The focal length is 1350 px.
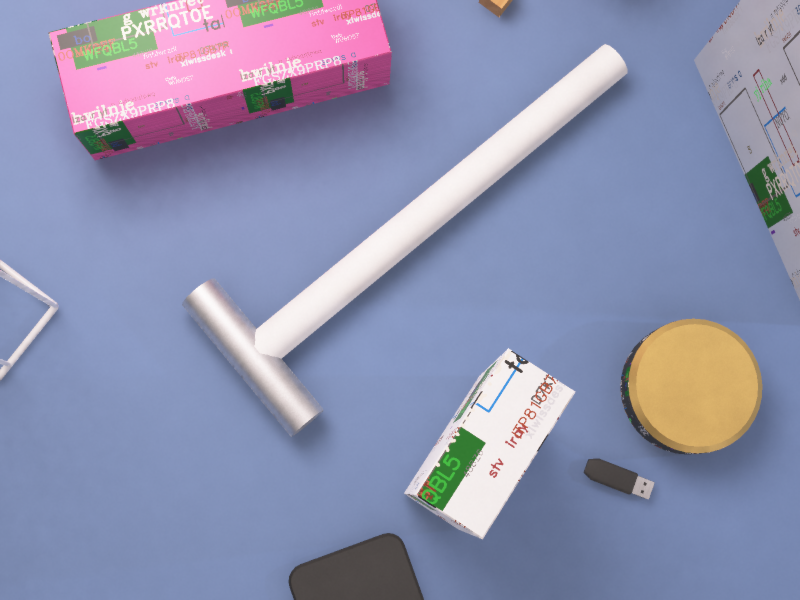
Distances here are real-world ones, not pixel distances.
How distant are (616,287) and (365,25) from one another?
0.775ft

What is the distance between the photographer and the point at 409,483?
0.866 meters

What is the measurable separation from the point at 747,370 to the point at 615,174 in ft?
0.515

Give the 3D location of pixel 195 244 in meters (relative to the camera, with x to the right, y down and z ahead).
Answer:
(-0.134, -0.036, 0.883)

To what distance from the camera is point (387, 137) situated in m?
0.897

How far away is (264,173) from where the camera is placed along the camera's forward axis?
2.924ft

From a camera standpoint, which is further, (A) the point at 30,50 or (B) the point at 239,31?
(A) the point at 30,50

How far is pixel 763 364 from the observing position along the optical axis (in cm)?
88.3

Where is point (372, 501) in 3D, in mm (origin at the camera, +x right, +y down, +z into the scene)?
(-18, 129, 864)

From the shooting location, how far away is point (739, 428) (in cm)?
84.2

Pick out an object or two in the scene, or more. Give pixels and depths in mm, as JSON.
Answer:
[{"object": "can", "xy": [691, 387], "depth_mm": 844}, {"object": "box", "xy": [489, 443], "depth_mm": 697}]

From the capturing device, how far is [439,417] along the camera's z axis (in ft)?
2.862

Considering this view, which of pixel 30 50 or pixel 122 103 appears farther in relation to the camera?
pixel 30 50

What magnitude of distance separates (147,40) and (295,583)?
0.351 metres

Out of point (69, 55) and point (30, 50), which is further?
point (30, 50)

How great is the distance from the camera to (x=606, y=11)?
0.914m

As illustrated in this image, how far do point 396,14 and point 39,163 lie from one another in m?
0.258

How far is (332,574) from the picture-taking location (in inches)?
33.40
